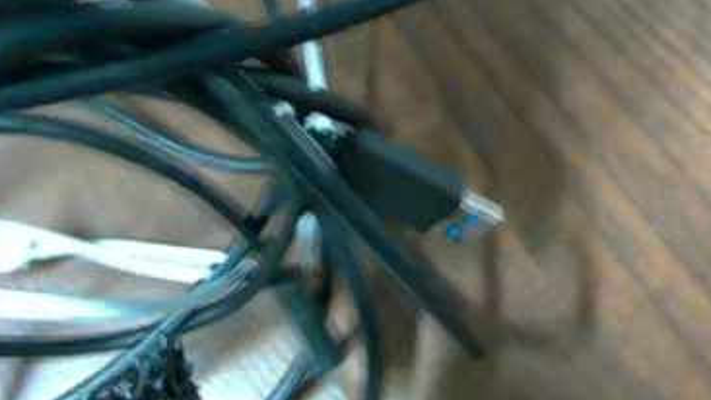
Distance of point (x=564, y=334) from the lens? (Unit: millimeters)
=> Approximately 165 mm.
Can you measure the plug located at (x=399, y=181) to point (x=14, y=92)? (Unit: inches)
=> Approximately 2.6 in.
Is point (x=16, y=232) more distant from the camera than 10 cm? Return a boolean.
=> True
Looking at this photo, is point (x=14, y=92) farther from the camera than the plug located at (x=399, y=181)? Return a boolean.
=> False
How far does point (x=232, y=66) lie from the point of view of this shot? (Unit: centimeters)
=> Approximately 9.0 cm.
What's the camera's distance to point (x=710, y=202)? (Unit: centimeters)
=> Approximately 17.1 cm.
